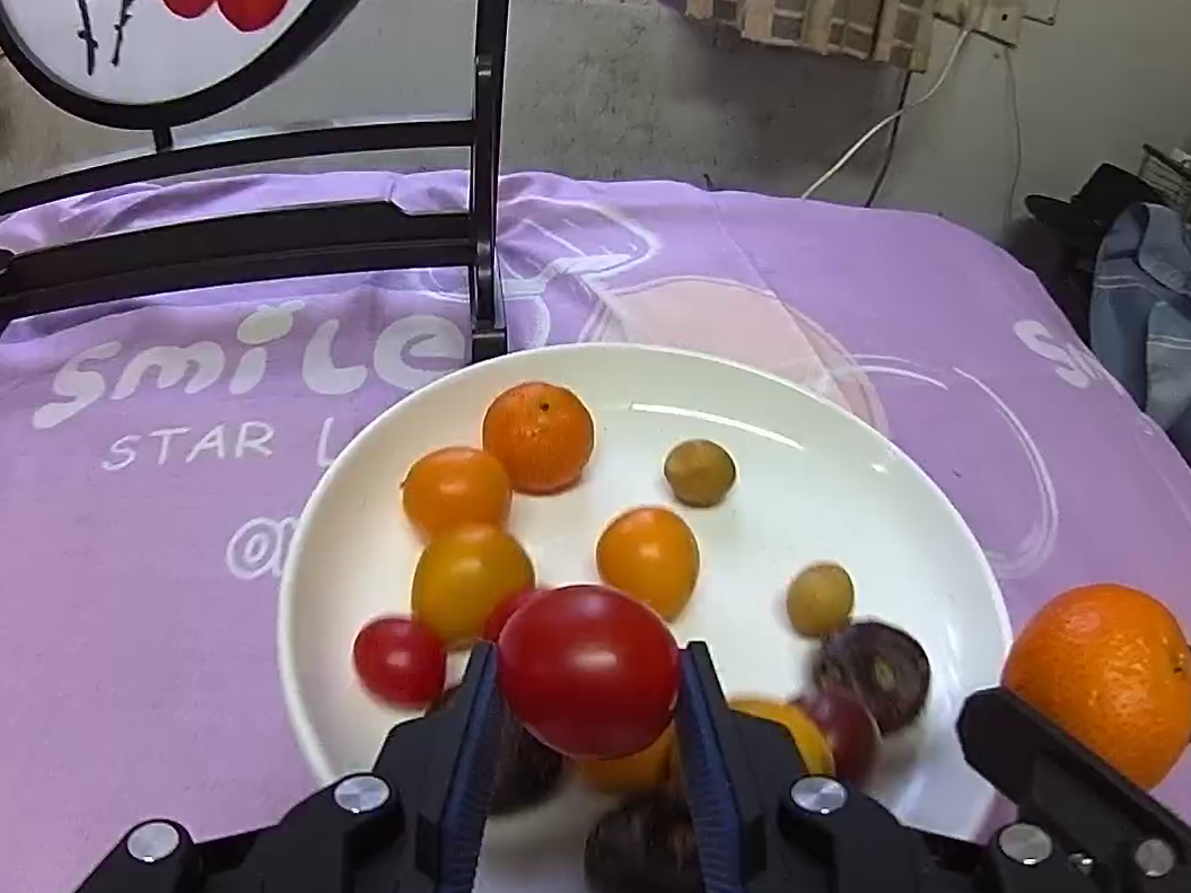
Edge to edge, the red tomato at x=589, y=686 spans 1.1 inches.
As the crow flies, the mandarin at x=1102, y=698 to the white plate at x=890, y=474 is 7.8 inches.
